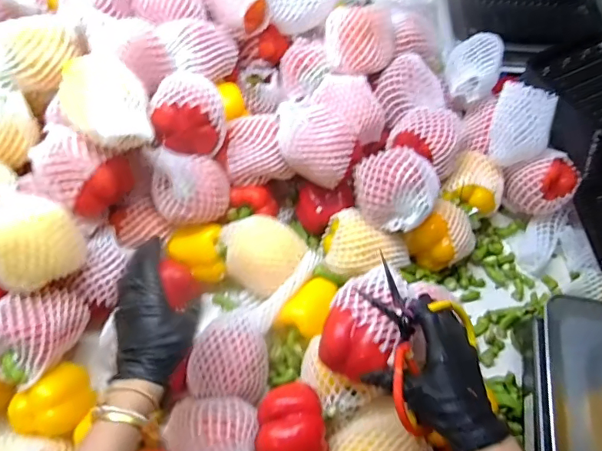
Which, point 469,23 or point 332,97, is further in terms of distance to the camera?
point 469,23

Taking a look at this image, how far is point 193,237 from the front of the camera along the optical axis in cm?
64.0

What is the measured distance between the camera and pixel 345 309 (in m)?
0.474

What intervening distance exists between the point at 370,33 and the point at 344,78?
2.78 inches

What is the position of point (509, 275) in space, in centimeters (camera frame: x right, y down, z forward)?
(30.4, 7.4, 65.8)

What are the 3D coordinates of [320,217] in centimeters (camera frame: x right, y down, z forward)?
(2.9, -1.1, 67.2)

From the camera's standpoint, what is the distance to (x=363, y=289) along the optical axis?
486 mm

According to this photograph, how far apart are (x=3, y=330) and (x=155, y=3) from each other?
0.467 m

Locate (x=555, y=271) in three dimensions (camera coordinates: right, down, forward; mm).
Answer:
(393, 72, 695)

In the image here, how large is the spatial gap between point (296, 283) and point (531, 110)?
1.306 feet

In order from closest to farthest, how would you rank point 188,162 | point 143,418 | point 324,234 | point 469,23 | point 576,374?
point 143,418 < point 576,374 < point 188,162 < point 324,234 < point 469,23

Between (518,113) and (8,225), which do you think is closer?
(8,225)

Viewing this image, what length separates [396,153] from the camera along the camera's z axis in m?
0.595

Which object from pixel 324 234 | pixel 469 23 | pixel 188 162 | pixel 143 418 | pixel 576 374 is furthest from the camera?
pixel 469 23

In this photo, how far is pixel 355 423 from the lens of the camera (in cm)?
49.3

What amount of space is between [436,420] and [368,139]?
415 millimetres

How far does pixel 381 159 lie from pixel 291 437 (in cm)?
35.0

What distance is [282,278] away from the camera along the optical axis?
59.4 cm

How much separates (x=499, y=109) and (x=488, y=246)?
0.202 meters

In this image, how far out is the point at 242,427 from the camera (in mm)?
480

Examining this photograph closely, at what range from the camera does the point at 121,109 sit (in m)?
0.546

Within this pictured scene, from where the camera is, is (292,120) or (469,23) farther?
(469,23)

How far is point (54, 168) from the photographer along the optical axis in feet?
1.895
